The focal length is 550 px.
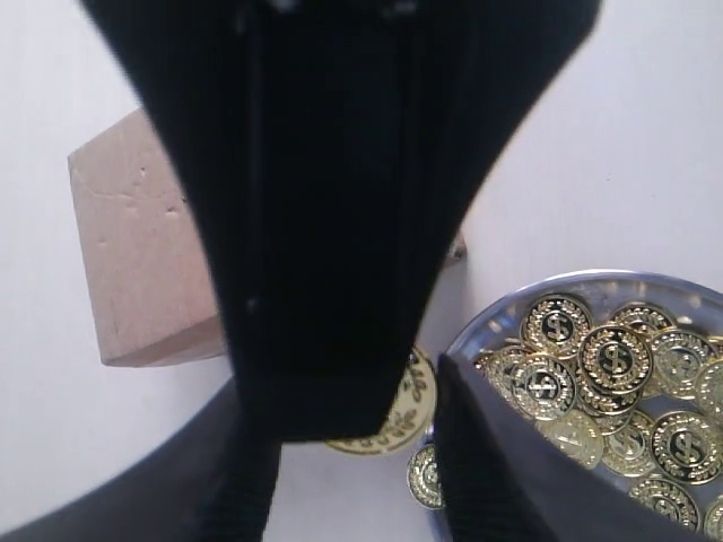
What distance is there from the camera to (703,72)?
0.952 feet

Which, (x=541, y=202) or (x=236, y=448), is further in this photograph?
(x=541, y=202)

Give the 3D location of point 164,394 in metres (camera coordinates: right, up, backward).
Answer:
(-0.148, -0.113, -0.423)

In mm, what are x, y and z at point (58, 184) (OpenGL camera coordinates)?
(-274, 56, -511)

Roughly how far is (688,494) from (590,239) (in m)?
0.131

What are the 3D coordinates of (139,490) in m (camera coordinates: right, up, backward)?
(-0.027, -0.030, -0.068)

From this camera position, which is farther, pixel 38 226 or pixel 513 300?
pixel 38 226

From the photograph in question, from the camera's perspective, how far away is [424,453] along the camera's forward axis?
31.0 centimetres

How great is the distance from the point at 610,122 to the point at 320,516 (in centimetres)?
29.2

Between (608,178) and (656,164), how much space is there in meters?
0.024

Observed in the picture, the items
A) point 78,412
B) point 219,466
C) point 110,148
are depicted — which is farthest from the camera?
point 78,412

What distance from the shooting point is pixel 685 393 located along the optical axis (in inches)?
10.75

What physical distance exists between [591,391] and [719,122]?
15.1 centimetres

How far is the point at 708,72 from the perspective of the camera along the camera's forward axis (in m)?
0.289

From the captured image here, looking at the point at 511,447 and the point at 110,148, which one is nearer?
the point at 511,447

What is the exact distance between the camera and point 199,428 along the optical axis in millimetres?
84

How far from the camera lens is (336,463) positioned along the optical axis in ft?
1.159

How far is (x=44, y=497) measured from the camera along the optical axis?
0.467 m

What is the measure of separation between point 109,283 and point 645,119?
1.005 ft

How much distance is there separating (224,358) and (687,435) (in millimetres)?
288

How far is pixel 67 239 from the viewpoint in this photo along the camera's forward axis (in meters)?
0.496

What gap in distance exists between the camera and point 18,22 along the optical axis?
1.883ft

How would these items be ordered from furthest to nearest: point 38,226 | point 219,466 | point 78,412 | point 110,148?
point 38,226
point 78,412
point 110,148
point 219,466
